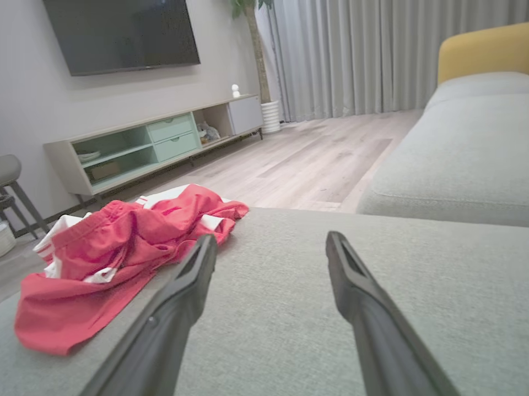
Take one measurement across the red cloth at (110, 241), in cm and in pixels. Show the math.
True size ≈ 10.4 cm
Edge pixels: (91, 215), (143, 287)
Size in pixels = √((143 - 91)² + (287 - 215)²) = 89 px
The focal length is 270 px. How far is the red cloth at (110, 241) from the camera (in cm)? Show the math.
Distance from the camera = focal length × true size / size in pixels = 270 × 10.4 / 89 = 31.6 cm
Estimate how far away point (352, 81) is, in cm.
331.7
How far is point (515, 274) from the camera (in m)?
0.225
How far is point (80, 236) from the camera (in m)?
0.306
